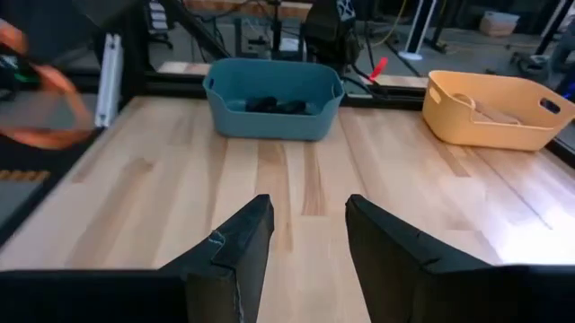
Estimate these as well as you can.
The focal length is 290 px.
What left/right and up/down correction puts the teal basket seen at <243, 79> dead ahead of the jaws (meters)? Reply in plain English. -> Roughly 0.088 metres to the left and 0.006 metres up.
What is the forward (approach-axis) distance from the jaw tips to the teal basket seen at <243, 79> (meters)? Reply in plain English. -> Something like 0.436 metres.
